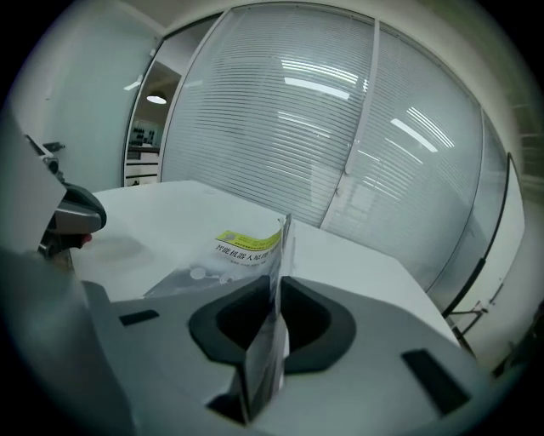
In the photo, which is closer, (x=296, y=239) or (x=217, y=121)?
(x=296, y=239)

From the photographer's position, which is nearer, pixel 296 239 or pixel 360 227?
pixel 296 239

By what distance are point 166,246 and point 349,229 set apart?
657 mm

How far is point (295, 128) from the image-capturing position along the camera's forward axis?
0.491 metres

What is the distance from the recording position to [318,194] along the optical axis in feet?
1.788

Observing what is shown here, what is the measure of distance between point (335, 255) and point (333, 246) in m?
0.064

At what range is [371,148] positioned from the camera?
442mm

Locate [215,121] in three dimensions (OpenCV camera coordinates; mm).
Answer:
(-309, -477, 543)

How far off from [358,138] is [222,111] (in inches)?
25.84

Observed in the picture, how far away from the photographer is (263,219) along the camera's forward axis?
457 millimetres

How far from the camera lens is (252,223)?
395 mm

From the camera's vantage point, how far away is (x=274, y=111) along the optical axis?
48.6cm

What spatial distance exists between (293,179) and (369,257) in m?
0.467

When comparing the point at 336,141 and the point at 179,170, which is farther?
the point at 179,170

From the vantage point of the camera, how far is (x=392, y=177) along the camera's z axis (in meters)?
0.451

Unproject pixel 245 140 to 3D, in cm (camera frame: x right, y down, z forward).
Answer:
(-14.1, -34.5, 54.6)

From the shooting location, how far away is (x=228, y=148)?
570 mm

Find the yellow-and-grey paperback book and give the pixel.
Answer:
(241, 248)
